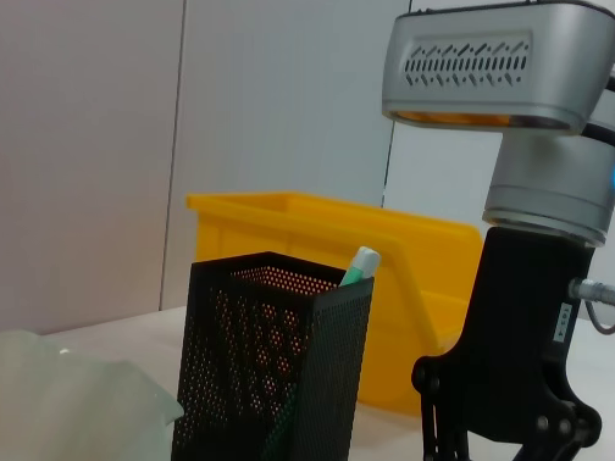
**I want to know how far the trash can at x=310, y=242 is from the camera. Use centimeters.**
It's 51.3cm away.

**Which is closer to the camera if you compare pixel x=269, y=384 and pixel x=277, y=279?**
It's pixel x=269, y=384.

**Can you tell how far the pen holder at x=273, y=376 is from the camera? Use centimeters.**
35.7cm.

